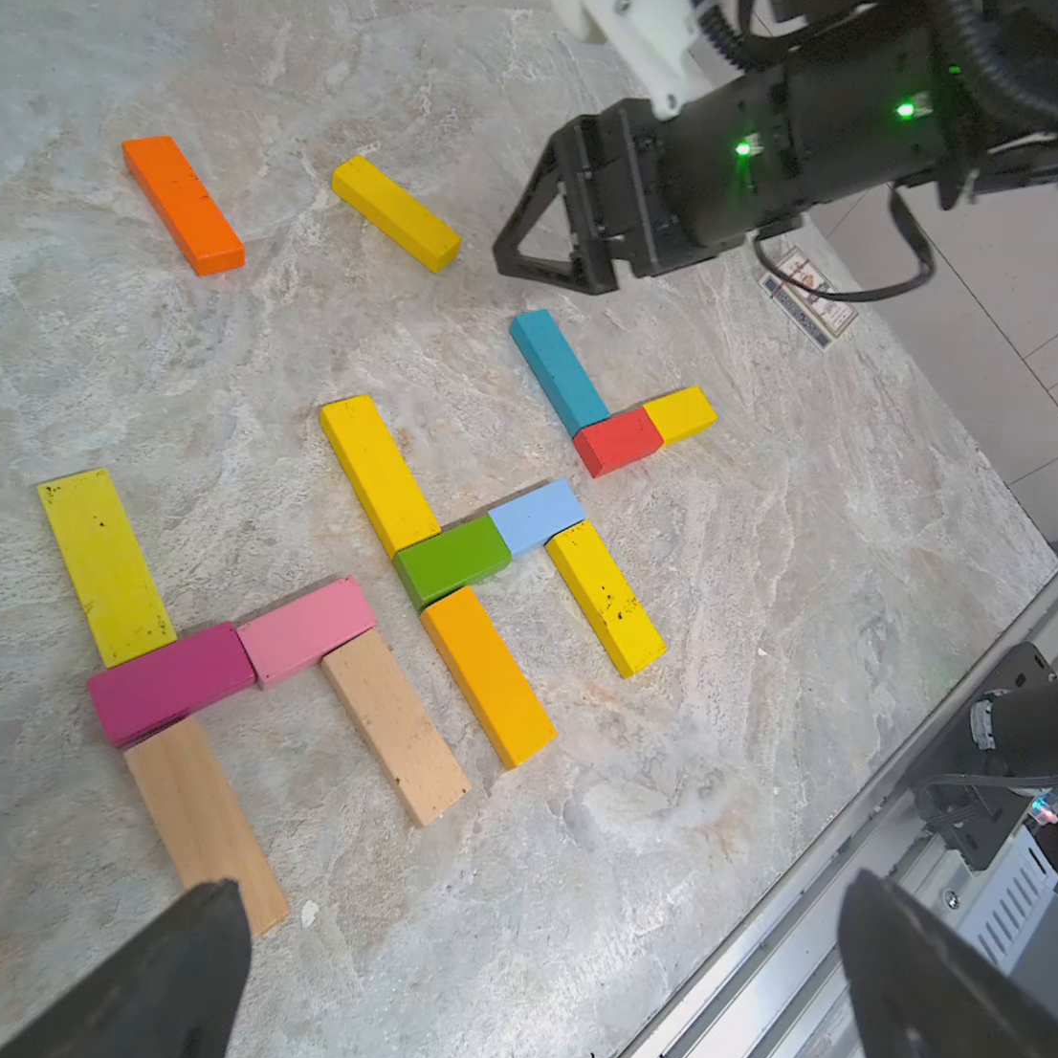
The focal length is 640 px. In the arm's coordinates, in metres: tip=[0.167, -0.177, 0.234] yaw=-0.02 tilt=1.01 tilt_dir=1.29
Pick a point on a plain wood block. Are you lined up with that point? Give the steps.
Plain wood block: at (373, 687)
Going straight down, the gripper lands at: (350, 901)
Gap right in the image ≈ -0.002 m
Gap up in the image ≈ 0.086 m
Image right, in the arm's axes = (cos(yaw), sin(yaw)) = (cos(-0.02), sin(-0.02)) = (1.000, -0.020)
Image up, in the arm's axes = (-sin(yaw), cos(yaw)) = (0.020, 1.000)
Move = gap right × image right + gap up × image up = -0.002 × (1.000, -0.020) + 0.086 × (0.020, 1.000) = (0.000, 0.086) m
Target = tip + move = (0.167, -0.177) + (0.000, 0.086) = (0.167, -0.091) m
Length of the move = √(0.000² + 0.086²) = 0.086 m
Lined up (within 0.02 m)? 0.086 ≥ 0.02, so no
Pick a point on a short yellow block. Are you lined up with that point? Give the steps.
Short yellow block: at (628, 635)
Going straight down, the gripper lands at: (350, 901)
Gap right in the image ≈ 0.138 m
Gap up in the image ≈ 0.128 m
Image right, in the arm's axes = (cos(yaw), sin(yaw)) = (cos(-0.02), sin(-0.02)) = (1.000, -0.020)
Image up, in the arm's axes = (-sin(yaw), cos(yaw)) = (0.020, 1.000)
Move = gap right × image right + gap up × image up = 0.138 × (1.000, -0.020) + 0.128 × (0.020, 1.000) = (0.141, 0.125) m
Target = tip + move = (0.167, -0.177) + (0.141, 0.125) = (0.308, -0.052) m
Length of the move = √(0.141² + 0.125²) = 0.188 m
Lined up (within 0.02 m)? 0.188 ≥ 0.02, so no
